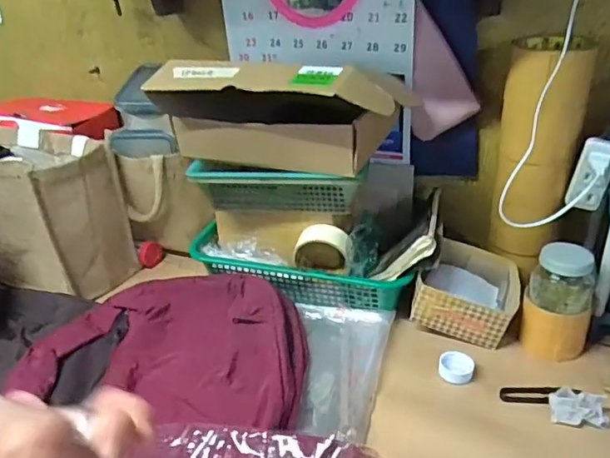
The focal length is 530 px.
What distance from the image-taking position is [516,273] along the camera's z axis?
0.780m

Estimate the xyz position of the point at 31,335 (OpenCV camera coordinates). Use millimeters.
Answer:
(-399, 155, 770)

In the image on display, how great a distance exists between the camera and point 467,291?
781mm

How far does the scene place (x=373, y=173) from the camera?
2.861 feet

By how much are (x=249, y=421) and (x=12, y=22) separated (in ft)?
3.181

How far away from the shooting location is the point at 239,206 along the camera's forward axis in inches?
30.51

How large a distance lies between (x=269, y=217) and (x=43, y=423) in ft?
1.999

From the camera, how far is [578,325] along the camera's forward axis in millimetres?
674

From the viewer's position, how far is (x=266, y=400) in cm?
57.4

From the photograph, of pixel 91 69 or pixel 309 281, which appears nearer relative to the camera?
pixel 309 281

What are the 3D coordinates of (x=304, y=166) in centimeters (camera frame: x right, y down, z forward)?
(-0.1, -8.2, 70.0)

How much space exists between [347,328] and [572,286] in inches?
11.52

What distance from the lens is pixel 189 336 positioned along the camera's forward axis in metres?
0.728

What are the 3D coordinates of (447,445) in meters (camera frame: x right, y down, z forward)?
(0.163, 0.247, 0.605)

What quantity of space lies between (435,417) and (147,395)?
0.343 m

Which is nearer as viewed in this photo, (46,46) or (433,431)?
(433,431)

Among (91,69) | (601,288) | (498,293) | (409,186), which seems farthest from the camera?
(91,69)

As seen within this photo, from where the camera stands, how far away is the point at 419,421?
618 mm

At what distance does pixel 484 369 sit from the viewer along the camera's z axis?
66.9cm

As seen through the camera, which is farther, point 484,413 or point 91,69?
point 91,69

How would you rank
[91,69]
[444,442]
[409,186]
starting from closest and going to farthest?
[444,442] < [409,186] < [91,69]

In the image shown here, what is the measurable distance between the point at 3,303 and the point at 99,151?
264mm

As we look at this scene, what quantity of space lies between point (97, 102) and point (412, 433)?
2.794 feet
